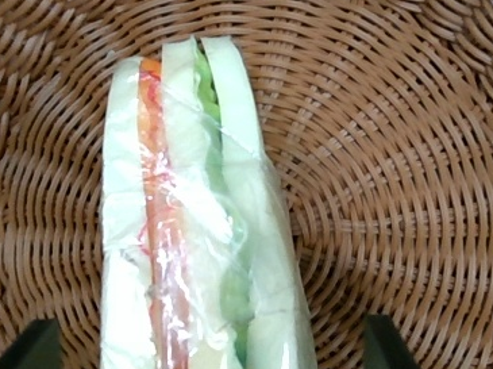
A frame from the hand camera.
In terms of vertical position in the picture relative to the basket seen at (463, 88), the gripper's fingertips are further down.
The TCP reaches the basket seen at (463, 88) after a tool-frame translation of 98 millimeters to the right, 62 millimeters up and 53 millimeters forward.
